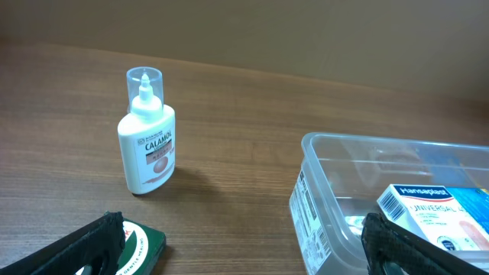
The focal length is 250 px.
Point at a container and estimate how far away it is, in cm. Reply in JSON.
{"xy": [354, 164], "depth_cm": 28.9}
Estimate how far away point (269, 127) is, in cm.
42.3
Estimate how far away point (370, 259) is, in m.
0.090
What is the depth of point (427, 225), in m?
0.256
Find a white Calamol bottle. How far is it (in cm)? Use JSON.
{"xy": [147, 126], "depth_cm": 22.9}
